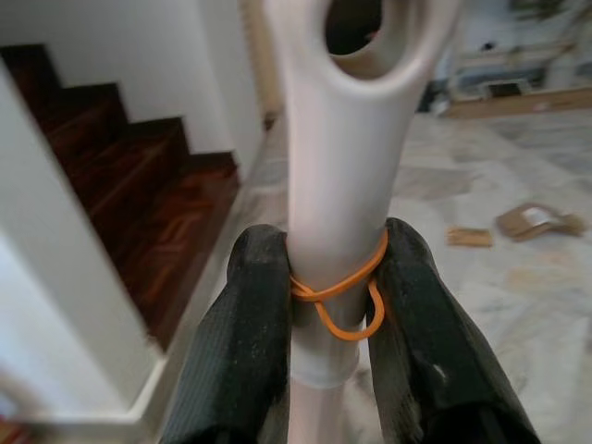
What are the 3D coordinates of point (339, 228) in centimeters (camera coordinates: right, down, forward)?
(0.7, 0.1, 7.1)

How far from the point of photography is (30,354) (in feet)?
2.414

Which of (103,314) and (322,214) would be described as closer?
(322,214)

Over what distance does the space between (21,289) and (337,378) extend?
696mm

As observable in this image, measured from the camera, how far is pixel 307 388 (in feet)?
0.347

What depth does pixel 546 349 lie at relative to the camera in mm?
895

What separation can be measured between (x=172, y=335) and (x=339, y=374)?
946 mm

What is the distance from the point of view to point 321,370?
100 millimetres

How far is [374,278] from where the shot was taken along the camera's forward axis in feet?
0.256

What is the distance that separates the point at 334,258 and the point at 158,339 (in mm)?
936

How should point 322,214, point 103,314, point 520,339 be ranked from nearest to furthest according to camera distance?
point 322,214, point 103,314, point 520,339

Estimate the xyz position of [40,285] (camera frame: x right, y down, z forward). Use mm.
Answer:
(-419, 104, 609)

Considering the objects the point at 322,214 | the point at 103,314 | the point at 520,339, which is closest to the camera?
the point at 322,214

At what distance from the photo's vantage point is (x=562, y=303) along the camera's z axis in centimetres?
99.2

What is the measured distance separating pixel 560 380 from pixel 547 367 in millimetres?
33

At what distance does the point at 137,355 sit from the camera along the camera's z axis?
32.88 inches

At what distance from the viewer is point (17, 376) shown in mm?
783

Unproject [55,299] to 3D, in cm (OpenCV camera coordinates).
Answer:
(-41.0, 13.2, 63.4)

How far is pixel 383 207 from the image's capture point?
2.88 inches

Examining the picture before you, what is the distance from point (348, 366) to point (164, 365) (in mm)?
925

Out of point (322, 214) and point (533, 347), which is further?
point (533, 347)

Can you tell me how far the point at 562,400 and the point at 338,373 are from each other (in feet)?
3.153
